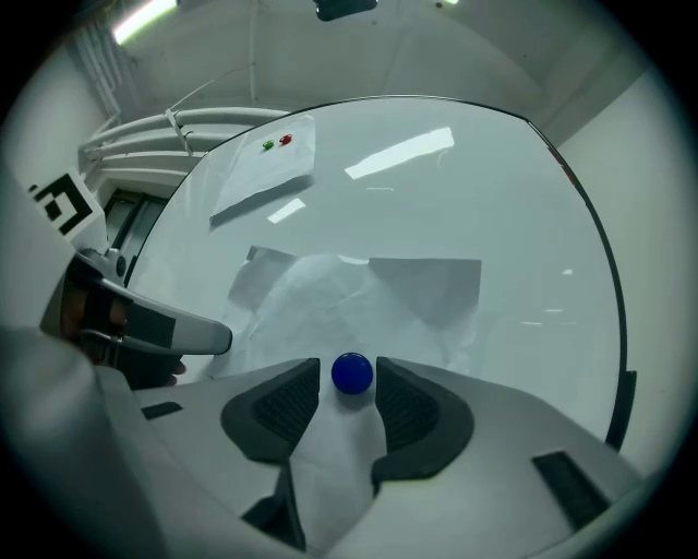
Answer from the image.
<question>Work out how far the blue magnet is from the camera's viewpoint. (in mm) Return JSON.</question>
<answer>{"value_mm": 103}</answer>
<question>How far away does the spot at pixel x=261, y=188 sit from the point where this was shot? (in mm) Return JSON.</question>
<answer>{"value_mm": 209}</answer>
